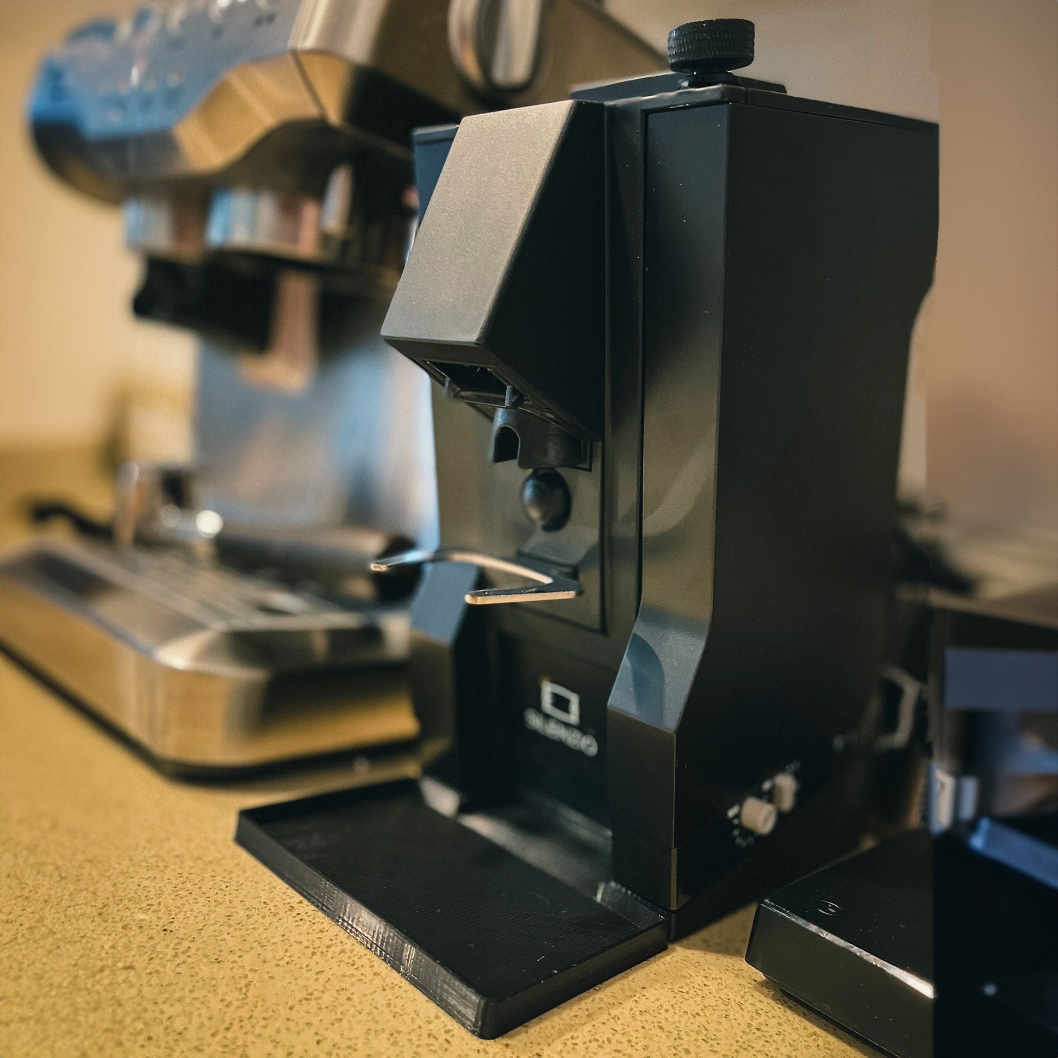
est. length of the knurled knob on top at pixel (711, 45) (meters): 0.025
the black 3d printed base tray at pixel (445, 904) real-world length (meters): 0.126
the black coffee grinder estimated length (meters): 0.320
